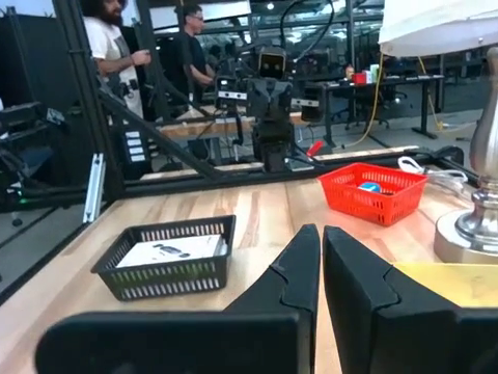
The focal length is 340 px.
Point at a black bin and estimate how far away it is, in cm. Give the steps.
Pixel: (188, 275)
Opposite edges: (92, 268), (230, 251)
Size in pixels = √((230 - 92)² + (268 - 251)²) = 139 px
Physical size ≈ 16.1 cm
Depth = focal length · physical size / size in pixels = 340 · 16.1 / 139 = 39.4 cm
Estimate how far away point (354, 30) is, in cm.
426.2
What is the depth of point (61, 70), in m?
3.042
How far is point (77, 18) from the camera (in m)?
0.631
